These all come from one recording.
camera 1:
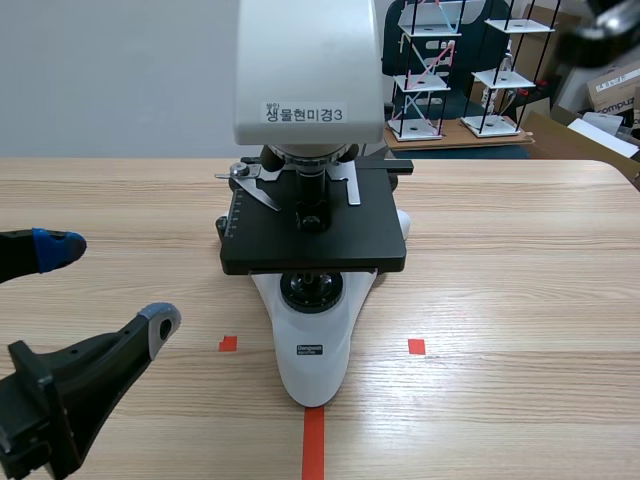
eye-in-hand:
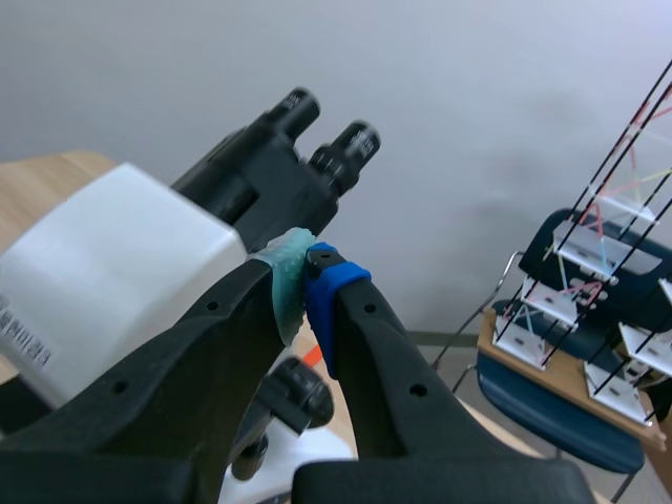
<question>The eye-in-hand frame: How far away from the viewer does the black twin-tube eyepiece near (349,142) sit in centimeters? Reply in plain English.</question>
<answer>The camera is separated from the black twin-tube eyepiece near (349,142) by 28.4 cm.</answer>
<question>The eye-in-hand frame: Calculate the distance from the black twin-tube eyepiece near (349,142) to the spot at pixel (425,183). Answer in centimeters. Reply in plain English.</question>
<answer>Straight-line distance, the black twin-tube eyepiece near (349,142) to the spot at pixel (425,183): 100.2 cm.</answer>
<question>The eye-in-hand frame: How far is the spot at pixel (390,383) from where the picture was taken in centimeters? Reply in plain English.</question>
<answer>The spot at pixel (390,383) lies at roughly 6.7 cm from the camera.</answer>
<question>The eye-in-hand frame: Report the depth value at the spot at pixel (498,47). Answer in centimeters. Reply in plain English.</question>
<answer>The image puts the spot at pixel (498,47) at a depth of 102.7 cm.</answer>
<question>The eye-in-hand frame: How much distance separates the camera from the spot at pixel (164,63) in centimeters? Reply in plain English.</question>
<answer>The camera sees the spot at pixel (164,63) at a depth of 94.3 cm.</answer>
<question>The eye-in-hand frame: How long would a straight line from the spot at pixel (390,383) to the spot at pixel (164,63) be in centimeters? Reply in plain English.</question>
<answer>A straight line from the spot at pixel (390,383) to the spot at pixel (164,63) would be 107.4 cm long.</answer>
